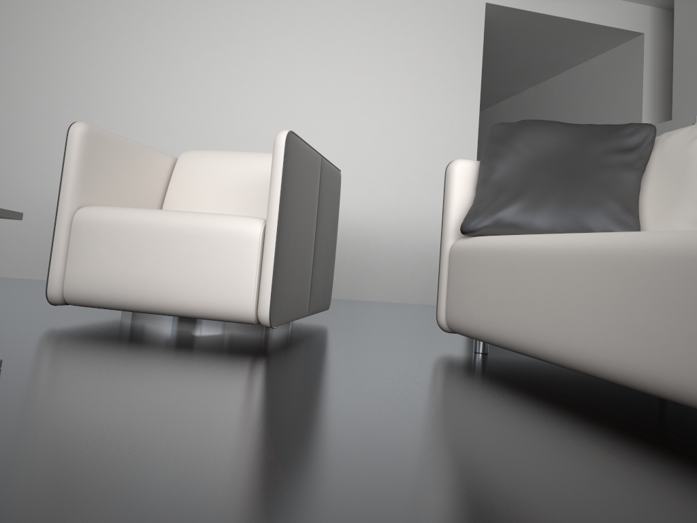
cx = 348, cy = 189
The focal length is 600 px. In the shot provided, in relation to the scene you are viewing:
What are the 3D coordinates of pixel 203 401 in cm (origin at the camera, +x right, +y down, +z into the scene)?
(-26, 38, 108)

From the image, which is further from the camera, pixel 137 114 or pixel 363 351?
pixel 137 114

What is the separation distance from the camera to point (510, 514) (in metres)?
0.69

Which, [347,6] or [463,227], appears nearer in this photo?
[463,227]

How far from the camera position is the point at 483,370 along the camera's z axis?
164 centimetres

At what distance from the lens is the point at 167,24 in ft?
12.9

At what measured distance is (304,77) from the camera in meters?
4.11

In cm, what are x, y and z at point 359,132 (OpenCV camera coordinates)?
(8, -40, 417)

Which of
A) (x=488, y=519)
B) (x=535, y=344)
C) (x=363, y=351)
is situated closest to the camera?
(x=488, y=519)

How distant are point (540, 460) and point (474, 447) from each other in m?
0.10

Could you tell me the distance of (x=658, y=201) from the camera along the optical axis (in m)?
1.80

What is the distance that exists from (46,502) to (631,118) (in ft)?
16.7

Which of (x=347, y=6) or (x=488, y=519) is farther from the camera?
(x=347, y=6)

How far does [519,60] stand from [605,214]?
13.7 ft

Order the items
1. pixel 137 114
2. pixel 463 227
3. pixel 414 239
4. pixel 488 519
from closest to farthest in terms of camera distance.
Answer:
1. pixel 488 519
2. pixel 463 227
3. pixel 137 114
4. pixel 414 239

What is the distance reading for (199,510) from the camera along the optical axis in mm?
632

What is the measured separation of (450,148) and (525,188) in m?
2.39

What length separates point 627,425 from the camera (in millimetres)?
1151

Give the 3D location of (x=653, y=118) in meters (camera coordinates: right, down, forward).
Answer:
(2.43, -0.57, 4.78)

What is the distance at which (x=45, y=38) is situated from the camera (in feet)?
12.2

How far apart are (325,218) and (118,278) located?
0.83m

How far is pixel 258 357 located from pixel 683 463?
38.7 inches

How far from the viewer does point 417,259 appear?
419 centimetres
